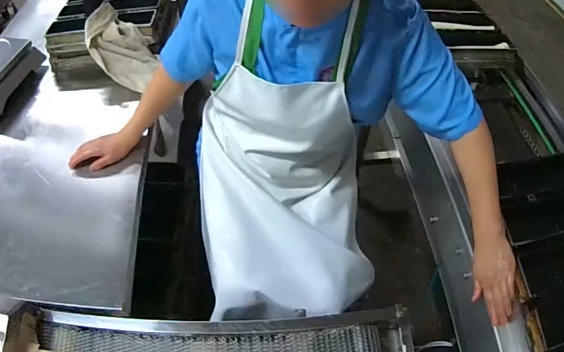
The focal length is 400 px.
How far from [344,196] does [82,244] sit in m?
0.618

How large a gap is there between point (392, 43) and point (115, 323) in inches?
28.95

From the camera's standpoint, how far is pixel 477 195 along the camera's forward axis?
0.690 m

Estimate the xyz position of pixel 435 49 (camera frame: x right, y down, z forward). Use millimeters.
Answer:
(281, -219, 655)

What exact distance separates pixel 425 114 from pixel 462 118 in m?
0.073

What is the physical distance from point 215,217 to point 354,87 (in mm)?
443

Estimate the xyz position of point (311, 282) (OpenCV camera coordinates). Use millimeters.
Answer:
(69, 246, 891)

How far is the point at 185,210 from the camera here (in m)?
1.219

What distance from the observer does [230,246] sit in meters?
0.905

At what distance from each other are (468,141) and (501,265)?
24.3 centimetres

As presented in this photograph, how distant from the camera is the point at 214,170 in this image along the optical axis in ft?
3.049

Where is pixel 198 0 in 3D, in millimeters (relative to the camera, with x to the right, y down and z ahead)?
(-153, -322, 673)

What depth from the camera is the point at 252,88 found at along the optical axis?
0.700 metres

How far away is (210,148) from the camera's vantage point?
94.0 centimetres

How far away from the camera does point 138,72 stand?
1.061 m

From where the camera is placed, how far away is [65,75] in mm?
1142

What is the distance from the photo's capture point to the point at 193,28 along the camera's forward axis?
2.323ft
